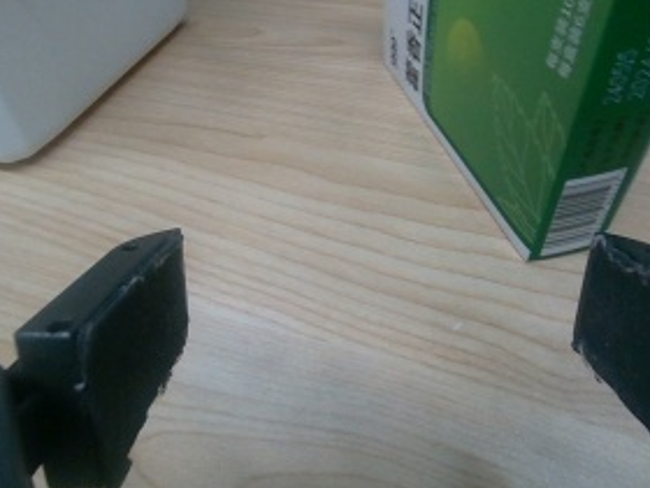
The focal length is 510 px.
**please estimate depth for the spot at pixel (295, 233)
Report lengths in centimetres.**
about 17.4 centimetres

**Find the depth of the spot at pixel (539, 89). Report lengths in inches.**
about 5.2 inches

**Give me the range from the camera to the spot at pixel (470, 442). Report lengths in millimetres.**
about 123 millimetres

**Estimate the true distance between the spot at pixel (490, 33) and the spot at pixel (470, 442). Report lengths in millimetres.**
about 115 millimetres

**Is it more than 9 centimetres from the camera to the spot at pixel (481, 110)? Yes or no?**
yes

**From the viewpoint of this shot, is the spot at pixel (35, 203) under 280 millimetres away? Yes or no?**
yes

